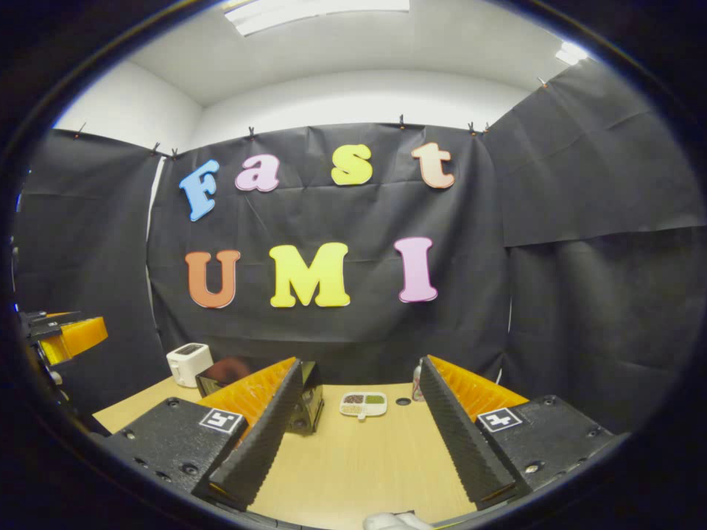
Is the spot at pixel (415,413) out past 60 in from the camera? no
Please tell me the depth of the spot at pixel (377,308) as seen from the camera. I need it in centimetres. 92.4 cm
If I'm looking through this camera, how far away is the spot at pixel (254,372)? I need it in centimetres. 61.8 cm
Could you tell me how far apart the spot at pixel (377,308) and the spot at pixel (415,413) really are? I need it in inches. 19.2 in
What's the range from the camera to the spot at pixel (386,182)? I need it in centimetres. 102.1 cm
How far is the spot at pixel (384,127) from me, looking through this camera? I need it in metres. 1.073 m
